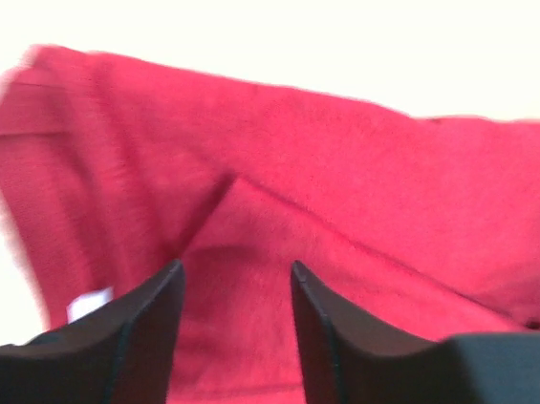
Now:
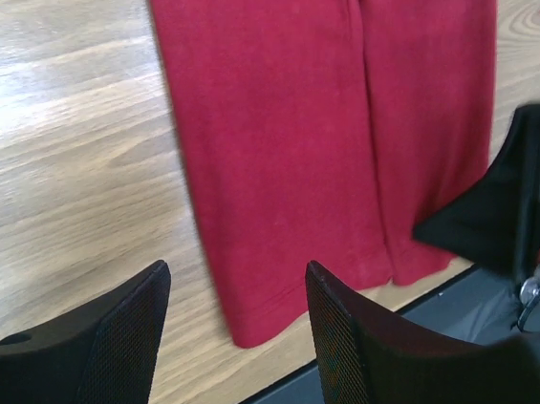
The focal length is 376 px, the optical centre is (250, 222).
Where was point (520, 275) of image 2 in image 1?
out of view
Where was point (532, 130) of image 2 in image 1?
moved
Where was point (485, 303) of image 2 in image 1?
out of view
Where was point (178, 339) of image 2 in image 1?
out of view
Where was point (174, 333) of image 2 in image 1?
out of view
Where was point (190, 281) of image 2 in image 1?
out of view
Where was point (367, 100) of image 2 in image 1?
out of view
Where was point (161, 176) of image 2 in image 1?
out of view
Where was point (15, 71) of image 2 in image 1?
out of view
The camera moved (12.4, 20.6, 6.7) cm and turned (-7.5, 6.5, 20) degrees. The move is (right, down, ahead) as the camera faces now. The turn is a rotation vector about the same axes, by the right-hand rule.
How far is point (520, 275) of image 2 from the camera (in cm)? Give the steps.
In image 1: out of view, so can't triangulate
Depth by eye ≈ 21.3 cm
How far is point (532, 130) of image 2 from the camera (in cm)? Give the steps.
In image 1: it moved, so can't triangulate
Depth by eye ≈ 18.2 cm
